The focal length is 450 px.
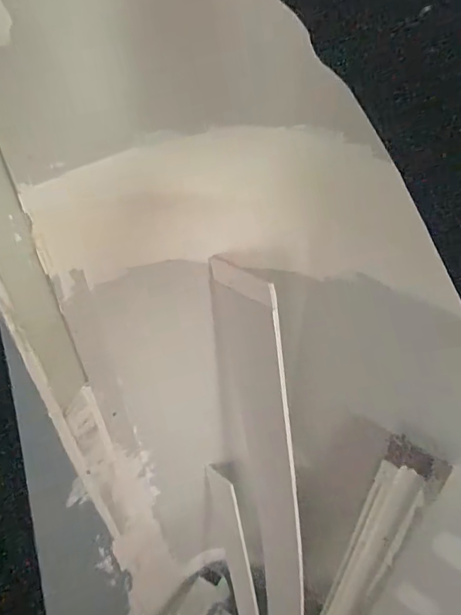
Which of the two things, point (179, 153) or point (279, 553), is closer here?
point (179, 153)

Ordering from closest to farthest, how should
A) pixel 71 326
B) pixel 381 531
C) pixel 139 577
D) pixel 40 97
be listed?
pixel 40 97, pixel 71 326, pixel 381 531, pixel 139 577

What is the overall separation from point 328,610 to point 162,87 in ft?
3.731

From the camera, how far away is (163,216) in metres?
0.572

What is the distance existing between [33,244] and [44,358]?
6.40 inches

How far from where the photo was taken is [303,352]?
72.6 centimetres

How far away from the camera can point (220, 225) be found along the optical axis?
0.591 metres

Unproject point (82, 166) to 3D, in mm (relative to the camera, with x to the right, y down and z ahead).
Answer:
(-161, -153, 493)

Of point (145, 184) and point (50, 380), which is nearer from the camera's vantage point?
point (145, 184)

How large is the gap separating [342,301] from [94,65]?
409mm

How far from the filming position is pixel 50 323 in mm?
571

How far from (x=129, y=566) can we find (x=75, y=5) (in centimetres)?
115.3

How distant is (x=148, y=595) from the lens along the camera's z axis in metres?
1.213

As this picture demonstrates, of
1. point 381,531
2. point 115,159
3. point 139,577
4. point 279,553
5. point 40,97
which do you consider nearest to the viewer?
point 40,97

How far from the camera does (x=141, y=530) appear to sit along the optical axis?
1044 mm

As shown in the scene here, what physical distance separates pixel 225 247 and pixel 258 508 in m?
0.609

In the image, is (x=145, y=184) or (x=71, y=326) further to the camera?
(x=71, y=326)

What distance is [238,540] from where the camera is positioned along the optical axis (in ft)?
3.593

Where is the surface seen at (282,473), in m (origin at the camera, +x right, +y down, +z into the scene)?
(0.091, 0.287, 0.786)

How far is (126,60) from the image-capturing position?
1.481 feet

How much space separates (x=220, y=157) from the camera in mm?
532

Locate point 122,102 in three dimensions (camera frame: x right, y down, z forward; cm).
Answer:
(-11.3, -21.5, 47.5)

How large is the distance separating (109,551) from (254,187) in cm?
81.7
